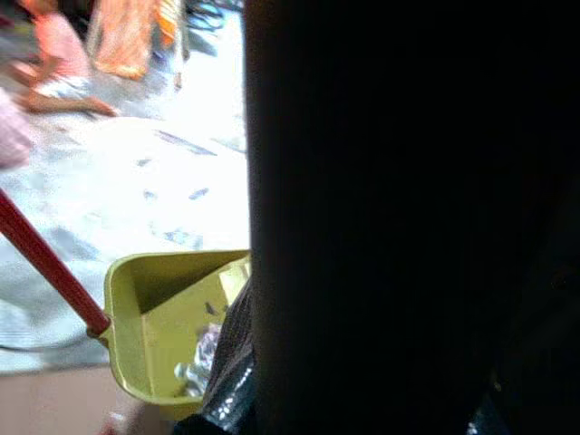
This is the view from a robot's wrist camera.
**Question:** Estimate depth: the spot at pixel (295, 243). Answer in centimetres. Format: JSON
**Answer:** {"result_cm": 6.1}

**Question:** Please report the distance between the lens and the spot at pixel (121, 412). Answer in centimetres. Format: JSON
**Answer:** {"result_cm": 76.8}

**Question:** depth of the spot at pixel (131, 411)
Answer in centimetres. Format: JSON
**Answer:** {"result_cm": 77.3}

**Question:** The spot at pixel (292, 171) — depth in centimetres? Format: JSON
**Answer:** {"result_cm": 5.7}

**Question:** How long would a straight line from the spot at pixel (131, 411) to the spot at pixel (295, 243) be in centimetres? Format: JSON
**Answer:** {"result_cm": 89.0}

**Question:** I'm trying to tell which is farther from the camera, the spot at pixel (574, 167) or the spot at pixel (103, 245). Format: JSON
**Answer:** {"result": "spot at pixel (103, 245)"}

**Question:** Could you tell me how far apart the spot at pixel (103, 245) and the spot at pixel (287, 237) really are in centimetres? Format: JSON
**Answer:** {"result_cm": 116.6}

